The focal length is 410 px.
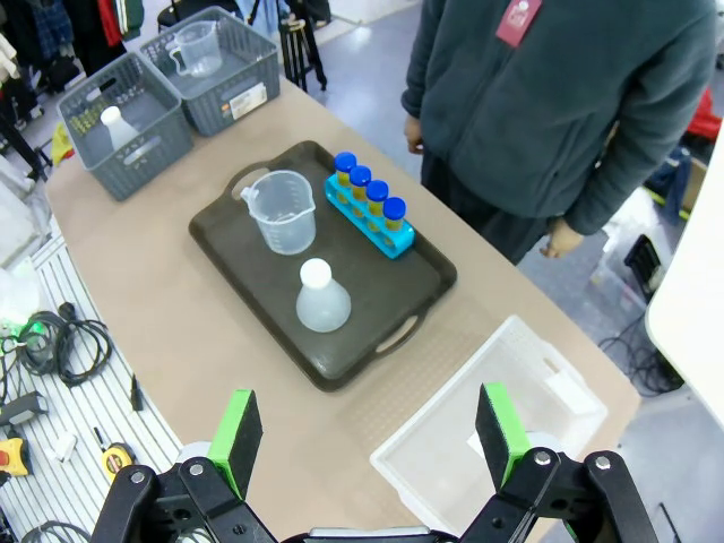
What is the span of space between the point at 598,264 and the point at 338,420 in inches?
57.33

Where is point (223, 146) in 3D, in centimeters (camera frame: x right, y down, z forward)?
(-28.4, -26.8, 77.5)

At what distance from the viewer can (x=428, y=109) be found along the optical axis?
71.6cm

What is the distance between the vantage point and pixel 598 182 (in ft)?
1.990

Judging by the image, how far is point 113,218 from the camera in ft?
2.323

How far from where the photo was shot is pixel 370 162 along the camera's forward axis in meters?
0.758

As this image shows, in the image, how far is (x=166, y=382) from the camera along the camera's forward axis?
0.590 m

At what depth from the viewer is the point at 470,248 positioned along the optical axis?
68.8 centimetres

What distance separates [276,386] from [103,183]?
0.496 meters

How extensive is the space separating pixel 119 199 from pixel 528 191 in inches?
30.30

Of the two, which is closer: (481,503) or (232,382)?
(481,503)

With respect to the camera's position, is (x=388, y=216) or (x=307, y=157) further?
(x=307, y=157)

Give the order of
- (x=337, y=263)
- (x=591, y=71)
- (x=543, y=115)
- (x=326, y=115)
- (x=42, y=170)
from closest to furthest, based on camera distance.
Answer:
(x=591, y=71), (x=543, y=115), (x=337, y=263), (x=326, y=115), (x=42, y=170)

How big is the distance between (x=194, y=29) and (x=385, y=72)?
158.2cm

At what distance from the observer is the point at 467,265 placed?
0.675m

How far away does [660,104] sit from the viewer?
1.378 feet

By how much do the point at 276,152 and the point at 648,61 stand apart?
662 millimetres

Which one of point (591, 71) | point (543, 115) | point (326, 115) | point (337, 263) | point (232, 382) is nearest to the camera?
point (591, 71)

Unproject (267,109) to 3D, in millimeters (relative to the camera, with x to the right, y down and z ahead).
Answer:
(-205, -363, 815)

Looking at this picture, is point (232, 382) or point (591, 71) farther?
point (232, 382)

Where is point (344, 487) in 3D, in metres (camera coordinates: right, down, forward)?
(-0.026, 0.299, 0.536)

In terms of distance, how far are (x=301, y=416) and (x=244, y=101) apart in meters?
0.616

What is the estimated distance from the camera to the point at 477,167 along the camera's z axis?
67.6 centimetres
